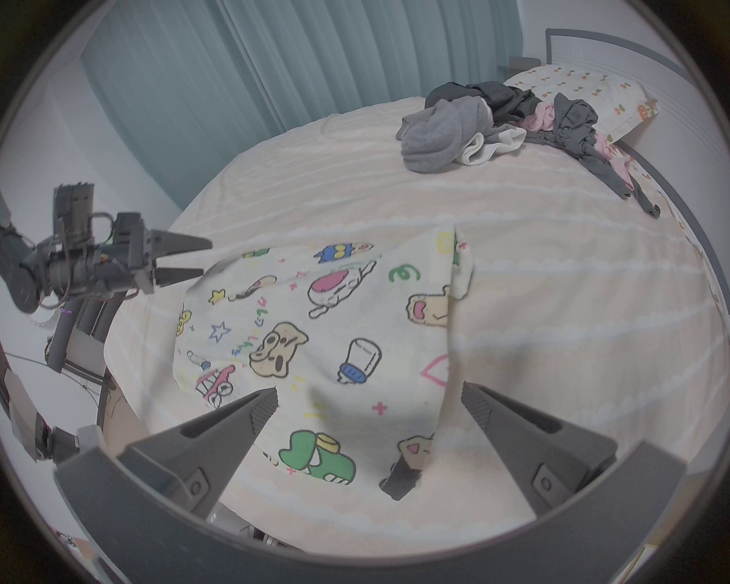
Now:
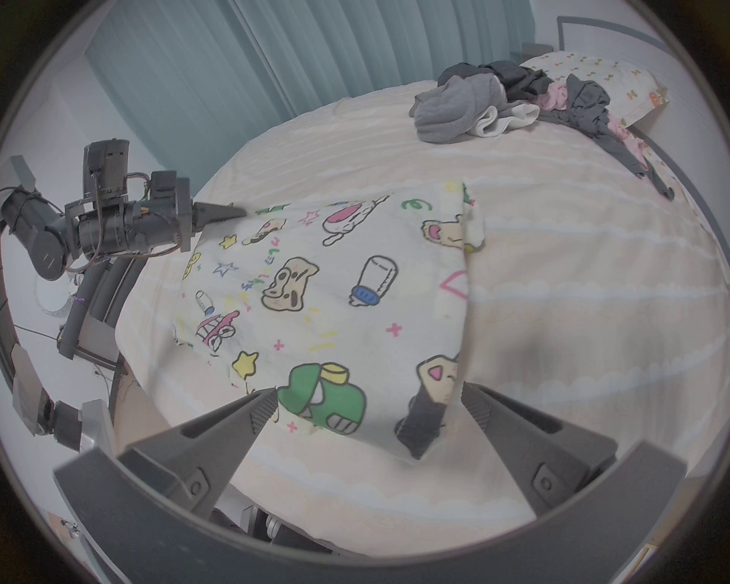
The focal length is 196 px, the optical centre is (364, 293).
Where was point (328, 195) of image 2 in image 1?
[315, 230]
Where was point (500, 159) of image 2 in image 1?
[485, 192]
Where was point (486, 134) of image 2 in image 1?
[472, 162]
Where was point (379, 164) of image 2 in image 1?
[365, 196]
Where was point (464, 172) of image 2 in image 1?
[449, 209]
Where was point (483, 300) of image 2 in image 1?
[463, 348]
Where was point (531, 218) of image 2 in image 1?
[513, 259]
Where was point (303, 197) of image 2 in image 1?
[291, 230]
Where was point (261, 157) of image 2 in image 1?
[249, 176]
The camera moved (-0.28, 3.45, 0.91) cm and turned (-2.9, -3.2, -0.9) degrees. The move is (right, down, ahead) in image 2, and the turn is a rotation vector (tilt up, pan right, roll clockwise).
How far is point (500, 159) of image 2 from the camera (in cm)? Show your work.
In image 1: (485, 192)
Lens distortion: too large to triangulate
Depth ≈ 20.9 cm
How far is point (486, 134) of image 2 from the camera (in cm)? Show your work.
In image 1: (472, 162)
Lens distortion: too large to triangulate
Depth ≈ 24.3 cm
